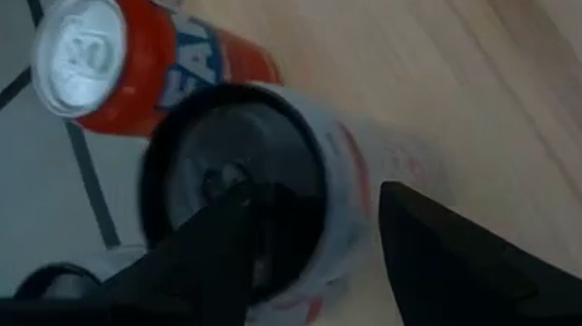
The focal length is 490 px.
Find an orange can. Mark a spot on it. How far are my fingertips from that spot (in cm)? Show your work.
Where the fingertips would meet: pixel (323, 205), depth ≈ 11.0 cm
Orange can: pixel (127, 54), depth ≈ 18.7 cm
Forward = object depth - fingertip depth = 18.7 - 11.0 = 7.7 cm
Right of the fingertips ≈ -6.8 cm
Down from the fingertips ≈ -4.5 cm
Distance = √(forward² + right² + down²) = √(7.7² + (-6.8)² + (-4.5)²) = 11.2 cm
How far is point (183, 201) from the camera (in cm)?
12.0
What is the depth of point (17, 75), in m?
2.09
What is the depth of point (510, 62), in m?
0.36
